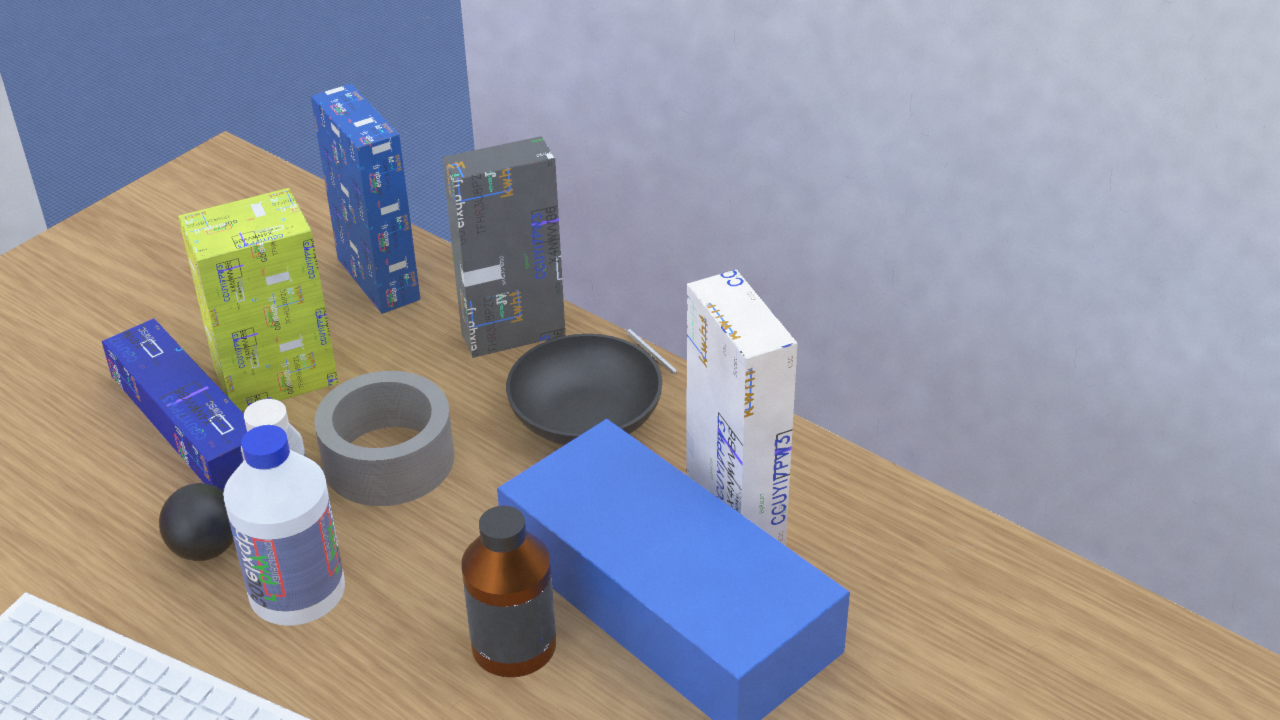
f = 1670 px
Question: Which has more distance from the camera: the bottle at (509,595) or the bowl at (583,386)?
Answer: Farther: the bowl

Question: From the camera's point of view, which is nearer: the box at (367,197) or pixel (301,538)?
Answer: Pixel (301,538) is nearer the lens.

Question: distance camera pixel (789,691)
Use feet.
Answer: About 3.7 ft from the camera.

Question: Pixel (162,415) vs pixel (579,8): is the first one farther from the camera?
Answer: Nope.

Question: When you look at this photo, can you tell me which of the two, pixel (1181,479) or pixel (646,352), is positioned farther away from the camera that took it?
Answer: That's pixel (1181,479).

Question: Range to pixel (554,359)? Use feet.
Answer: Pixel (554,359) sits about 4.5 ft away.

